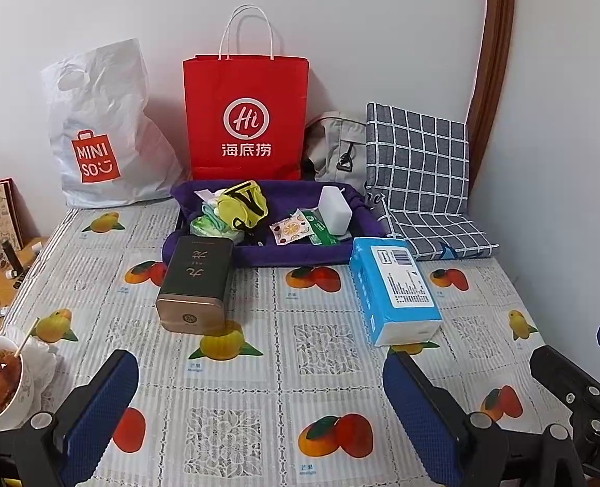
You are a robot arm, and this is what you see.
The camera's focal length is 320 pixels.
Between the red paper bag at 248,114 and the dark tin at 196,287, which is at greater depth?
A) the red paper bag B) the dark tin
A) the red paper bag
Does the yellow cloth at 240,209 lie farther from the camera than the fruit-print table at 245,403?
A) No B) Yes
B) Yes
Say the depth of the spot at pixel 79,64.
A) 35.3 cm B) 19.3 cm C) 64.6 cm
A) 35.3 cm
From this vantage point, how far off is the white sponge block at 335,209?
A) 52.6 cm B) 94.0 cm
A) 52.6 cm
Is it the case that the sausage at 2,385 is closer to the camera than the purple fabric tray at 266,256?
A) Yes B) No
A) Yes
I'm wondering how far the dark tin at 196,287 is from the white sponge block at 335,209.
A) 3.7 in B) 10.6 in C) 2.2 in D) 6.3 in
B) 10.6 in
